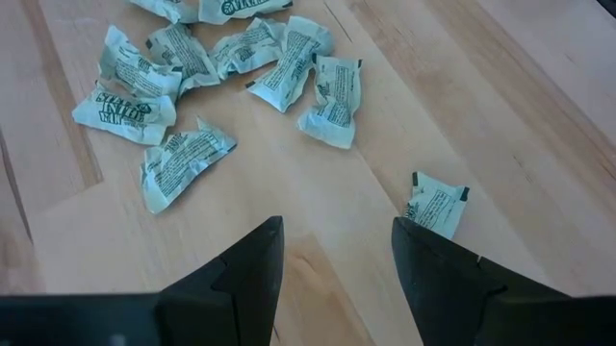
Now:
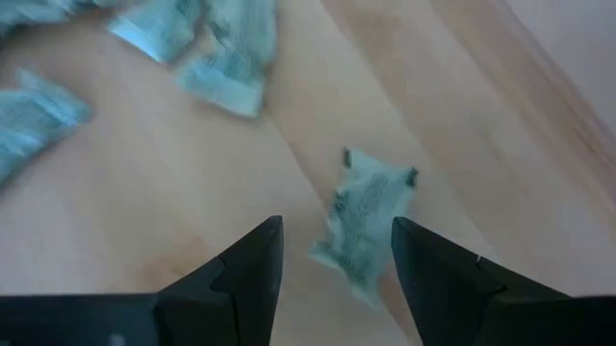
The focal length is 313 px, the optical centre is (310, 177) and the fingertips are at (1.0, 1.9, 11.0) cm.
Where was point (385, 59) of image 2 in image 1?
[441, 107]
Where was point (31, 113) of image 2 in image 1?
[203, 146]
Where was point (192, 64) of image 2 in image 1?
[306, 113]
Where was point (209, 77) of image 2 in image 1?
[318, 122]
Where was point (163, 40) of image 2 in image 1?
[283, 96]
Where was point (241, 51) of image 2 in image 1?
[339, 103]
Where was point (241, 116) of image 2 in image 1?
[339, 149]
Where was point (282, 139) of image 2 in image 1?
[367, 166]
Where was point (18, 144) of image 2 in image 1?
[195, 166]
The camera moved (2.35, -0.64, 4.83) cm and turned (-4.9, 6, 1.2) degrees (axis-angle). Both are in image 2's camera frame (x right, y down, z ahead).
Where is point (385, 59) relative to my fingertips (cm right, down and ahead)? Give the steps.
Same point in image 1: (441, 107)
Lens distortion: small
With the camera's turn undone = (441, 107) rotated by (4.9, -6, -1.2) degrees = (405, 79)
Disparity in x = 405 - 385 = 20 px
Pixels from centre = 405 - 310 = 95 px
Depth = (focal length * move right - pixels from centre * move ahead) / disparity = (313 * 2.35 - 95 * 4.83) / 20 = (735.55 - 458.85) / 20 = 276.7 / 20 = 13.8 cm
Right of the camera = (x - centre x) * depth / focal length = (385 - 310) * 13.8 / 313 = 3.3 cm
Down from the camera = (y - centre y) * depth / focal length = (59 - 177) * 13.8 / 313 = -5.2 cm
Offset = (right, down, depth) - fingertips = (3.3, -5.2, 13.8) - (1.0, 1.9, 11.0) = (2.3, -7.1, 2.8) cm
Is that point where the fingertips would close? no
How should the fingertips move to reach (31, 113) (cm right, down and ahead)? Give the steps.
Same point in image 1: (203, 146)
Lens distortion: small
With the camera's turn undone = (203, 146) rotated by (4.9, -6, -1.2) degrees = (162, 119)
Disparity in x = 162 - 31 = 131 px
Pixels from centre = 162 - 310 = -148 px
Depth = (focal length * move right - pixels from centre * move ahead) / disparity = (313 * 2.35 - (-148) * 4.83) / 131 = (735.55 - (-714.84)) / 131 = 1450.39 / 131 = 11.1 cm
Right of the camera ~ -10.1 cm
Down from the camera ~ -2.3 cm
Offset = (right, down, depth) - fingertips = (-10.1, -2.3, 11.1) - (1.0, 1.9, 11.0) = (-11.1, -4.2, 0.1) cm
Is that point where the fingertips would close? no
